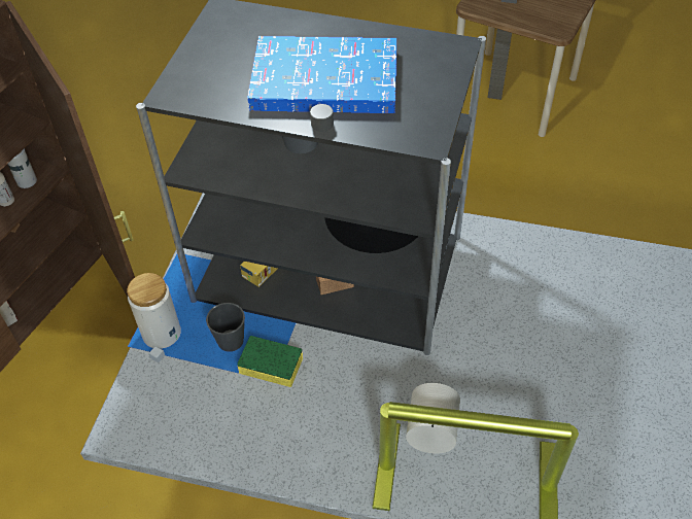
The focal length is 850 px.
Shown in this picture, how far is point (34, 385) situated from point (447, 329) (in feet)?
5.17

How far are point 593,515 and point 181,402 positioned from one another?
0.75m

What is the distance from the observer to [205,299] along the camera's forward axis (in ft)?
5.55

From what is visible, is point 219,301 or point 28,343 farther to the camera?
point 28,343

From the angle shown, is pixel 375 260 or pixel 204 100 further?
pixel 375 260

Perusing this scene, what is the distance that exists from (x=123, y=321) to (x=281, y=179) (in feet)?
5.10

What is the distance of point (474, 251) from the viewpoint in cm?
176.6

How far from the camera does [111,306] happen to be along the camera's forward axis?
285.1 cm

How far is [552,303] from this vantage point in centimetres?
168.0

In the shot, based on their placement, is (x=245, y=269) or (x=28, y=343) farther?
(x=28, y=343)

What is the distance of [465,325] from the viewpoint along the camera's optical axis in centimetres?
165.0

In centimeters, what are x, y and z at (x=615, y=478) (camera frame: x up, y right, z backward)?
(-37.5, 46.1, -144.7)

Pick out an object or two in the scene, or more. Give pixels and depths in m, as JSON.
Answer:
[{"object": "mug", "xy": [438, 433], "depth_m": 1.344}, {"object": "sponge", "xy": [270, 360], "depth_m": 1.569}, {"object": "jar", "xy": [153, 310], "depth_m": 1.530}, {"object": "cup", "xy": [227, 322], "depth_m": 1.635}]

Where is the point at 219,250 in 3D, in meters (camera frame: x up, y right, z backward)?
(0.016, -0.231, -1.553)

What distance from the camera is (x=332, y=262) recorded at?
153.1cm

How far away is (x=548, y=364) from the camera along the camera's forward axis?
5.225 ft

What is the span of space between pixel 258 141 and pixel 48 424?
1498 mm

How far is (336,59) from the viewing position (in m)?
1.33
